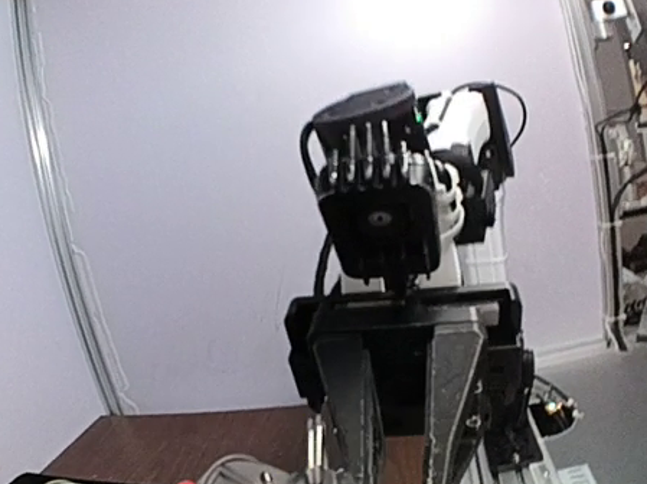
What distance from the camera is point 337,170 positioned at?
0.455 feet

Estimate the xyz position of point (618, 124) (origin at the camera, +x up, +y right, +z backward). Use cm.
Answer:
(18.8, 47.5, -66.6)

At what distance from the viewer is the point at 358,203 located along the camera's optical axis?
0.14 metres

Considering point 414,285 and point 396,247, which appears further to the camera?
point 414,285

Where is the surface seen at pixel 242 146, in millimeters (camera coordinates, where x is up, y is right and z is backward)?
(165, -138, -815)

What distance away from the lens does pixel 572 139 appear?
71.7cm

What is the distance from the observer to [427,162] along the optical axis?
0.14 m

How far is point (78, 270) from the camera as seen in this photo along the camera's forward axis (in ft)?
3.00

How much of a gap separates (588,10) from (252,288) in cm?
75.9

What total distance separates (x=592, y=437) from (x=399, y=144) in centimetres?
58.1

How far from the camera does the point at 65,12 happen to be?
0.82 m

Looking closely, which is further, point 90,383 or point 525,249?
point 90,383

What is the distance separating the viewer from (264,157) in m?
0.81

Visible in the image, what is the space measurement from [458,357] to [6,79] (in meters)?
1.01

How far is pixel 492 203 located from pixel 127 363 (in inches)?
34.20

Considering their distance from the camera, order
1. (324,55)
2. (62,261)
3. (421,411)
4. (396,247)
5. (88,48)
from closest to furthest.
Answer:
(396,247)
(421,411)
(324,55)
(88,48)
(62,261)

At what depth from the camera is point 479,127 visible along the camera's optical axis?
464 mm

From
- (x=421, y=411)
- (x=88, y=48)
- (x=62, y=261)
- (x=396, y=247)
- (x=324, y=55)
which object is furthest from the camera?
(x=62, y=261)

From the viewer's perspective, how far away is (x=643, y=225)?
1.42 meters

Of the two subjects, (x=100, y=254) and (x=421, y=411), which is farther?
(x=100, y=254)

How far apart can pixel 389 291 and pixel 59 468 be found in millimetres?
801

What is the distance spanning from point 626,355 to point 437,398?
2.394ft

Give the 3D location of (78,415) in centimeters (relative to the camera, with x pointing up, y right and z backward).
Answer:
(-35.1, -49.3, -85.0)
